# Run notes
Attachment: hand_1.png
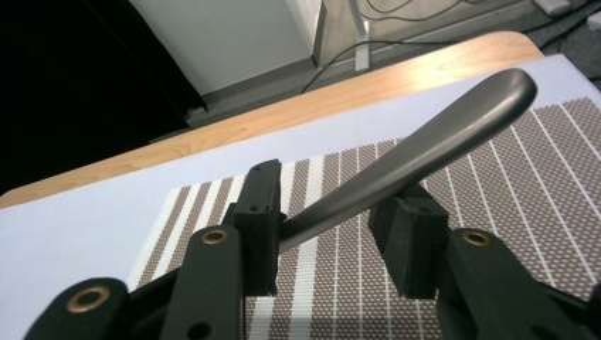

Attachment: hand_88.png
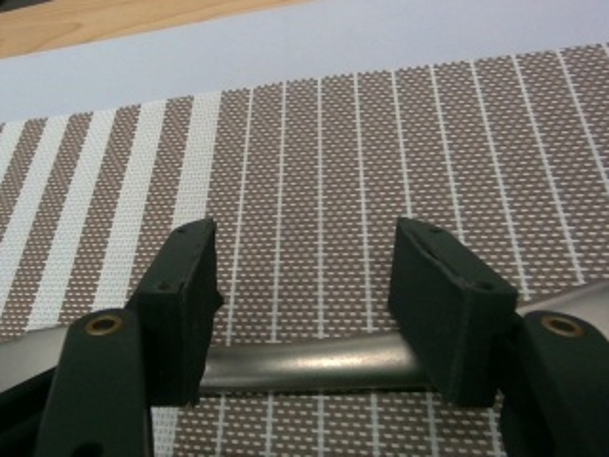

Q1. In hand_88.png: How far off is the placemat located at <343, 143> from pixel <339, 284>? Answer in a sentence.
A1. That's roughly 5.0 centimeters.

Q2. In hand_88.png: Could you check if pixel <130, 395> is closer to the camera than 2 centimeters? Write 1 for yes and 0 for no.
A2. 0

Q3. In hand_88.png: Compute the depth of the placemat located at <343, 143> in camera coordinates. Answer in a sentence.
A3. I'd estimate 14.2 centimeters.

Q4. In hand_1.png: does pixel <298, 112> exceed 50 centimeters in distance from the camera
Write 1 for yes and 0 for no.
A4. 0

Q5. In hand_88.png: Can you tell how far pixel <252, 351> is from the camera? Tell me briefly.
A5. About 10.6 centimeters.

